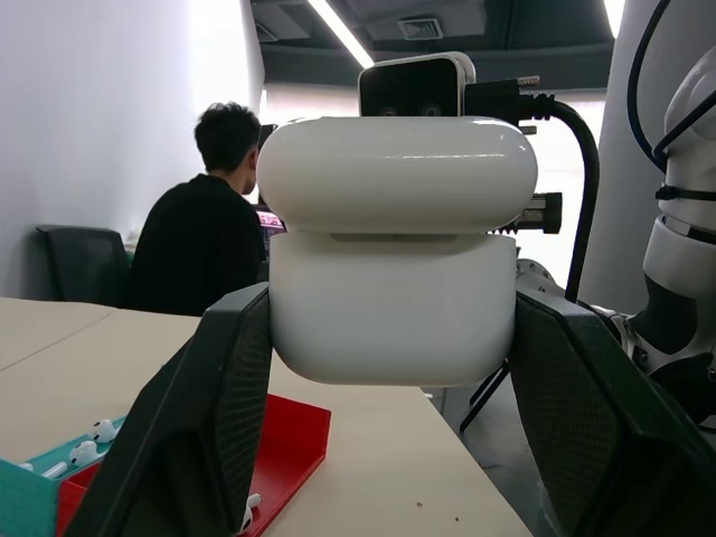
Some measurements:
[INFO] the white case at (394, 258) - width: 4.9 centimetres
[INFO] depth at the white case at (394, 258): 8.6 centimetres
